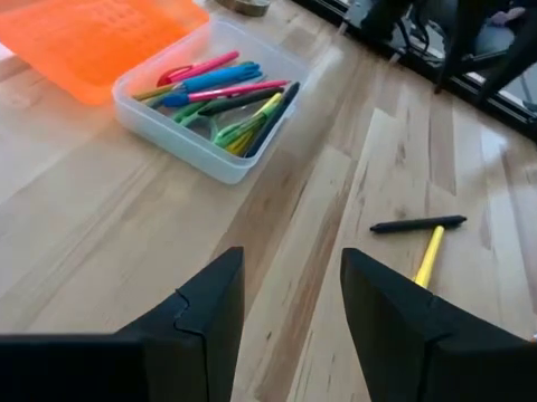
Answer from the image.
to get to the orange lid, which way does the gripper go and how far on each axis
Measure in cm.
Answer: Left: 18.8 cm / up: 8.7 cm / forward: 28.3 cm.
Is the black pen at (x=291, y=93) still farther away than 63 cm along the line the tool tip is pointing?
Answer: No.
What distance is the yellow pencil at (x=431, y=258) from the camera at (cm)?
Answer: ~34.4 cm.
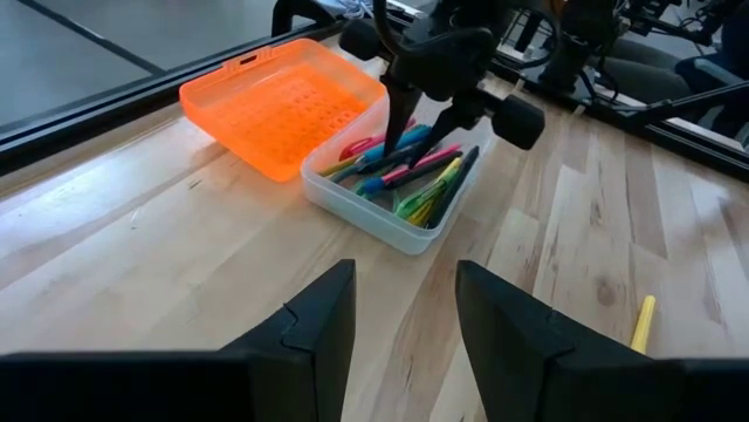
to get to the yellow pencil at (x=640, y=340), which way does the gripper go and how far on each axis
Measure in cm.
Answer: Right: 20.8 cm / down: 14.9 cm / forward: 16.1 cm.
